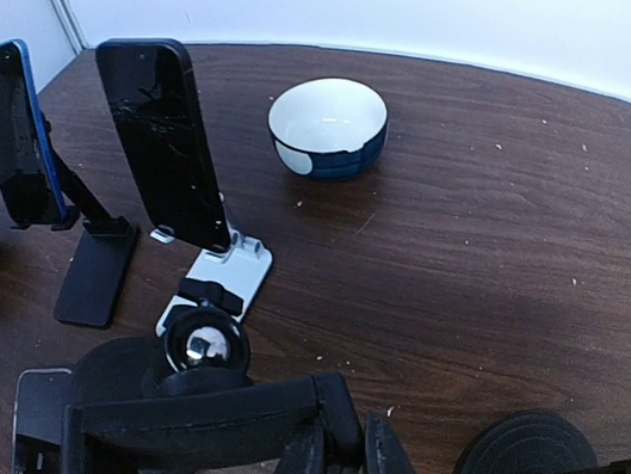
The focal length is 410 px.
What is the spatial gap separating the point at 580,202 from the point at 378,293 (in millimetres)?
234

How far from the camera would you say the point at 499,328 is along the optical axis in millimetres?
295

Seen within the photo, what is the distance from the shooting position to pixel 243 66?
544 mm

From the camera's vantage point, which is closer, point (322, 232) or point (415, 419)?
point (415, 419)

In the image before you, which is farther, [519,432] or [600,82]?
[600,82]

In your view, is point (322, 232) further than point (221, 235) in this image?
Yes

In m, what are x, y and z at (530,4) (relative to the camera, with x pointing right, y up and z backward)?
(0.279, 0.304, -0.416)

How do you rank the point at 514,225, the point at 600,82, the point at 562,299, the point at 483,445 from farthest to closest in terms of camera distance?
the point at 600,82
the point at 514,225
the point at 562,299
the point at 483,445

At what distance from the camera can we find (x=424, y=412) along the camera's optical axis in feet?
0.877

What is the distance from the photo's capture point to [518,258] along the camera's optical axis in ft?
1.070

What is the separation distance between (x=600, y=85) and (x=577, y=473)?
54.0cm

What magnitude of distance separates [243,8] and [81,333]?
1.704ft

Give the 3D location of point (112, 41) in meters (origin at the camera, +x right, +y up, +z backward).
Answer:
(-0.112, 0.105, -0.184)

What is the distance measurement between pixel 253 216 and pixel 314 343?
13.9 centimetres

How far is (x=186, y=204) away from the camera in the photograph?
0.245 meters

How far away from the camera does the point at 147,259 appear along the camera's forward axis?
37.0 cm

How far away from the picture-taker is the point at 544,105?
0.438 meters

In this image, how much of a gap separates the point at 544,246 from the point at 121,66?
0.360 meters

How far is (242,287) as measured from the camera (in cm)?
33.5

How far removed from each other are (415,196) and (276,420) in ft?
1.039

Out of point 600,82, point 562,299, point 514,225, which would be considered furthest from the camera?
point 600,82

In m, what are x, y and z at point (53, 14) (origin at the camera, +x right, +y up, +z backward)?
(-0.556, 0.451, -0.633)

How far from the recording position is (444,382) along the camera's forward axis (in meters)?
0.278
